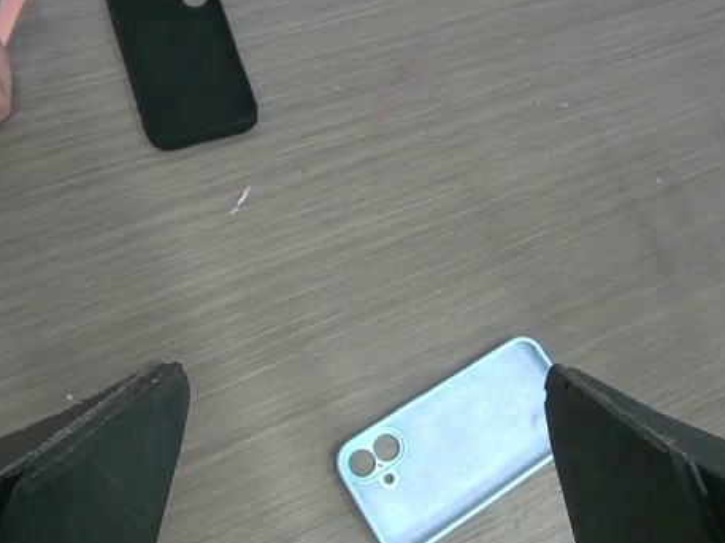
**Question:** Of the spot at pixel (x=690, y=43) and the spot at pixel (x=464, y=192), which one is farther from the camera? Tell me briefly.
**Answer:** That's the spot at pixel (x=690, y=43).

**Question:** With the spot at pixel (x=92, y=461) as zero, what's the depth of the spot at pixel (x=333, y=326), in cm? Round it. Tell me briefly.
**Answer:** Approximately 30 cm.

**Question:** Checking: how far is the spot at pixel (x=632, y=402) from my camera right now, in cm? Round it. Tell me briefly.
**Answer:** The spot at pixel (x=632, y=402) sits about 11 cm away.

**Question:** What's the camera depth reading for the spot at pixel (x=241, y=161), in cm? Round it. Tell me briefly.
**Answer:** About 42 cm.

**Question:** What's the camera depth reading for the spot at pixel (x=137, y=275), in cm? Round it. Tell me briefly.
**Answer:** Depth: 39 cm.

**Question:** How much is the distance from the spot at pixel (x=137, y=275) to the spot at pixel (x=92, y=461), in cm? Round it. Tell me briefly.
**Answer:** Close to 31 cm.

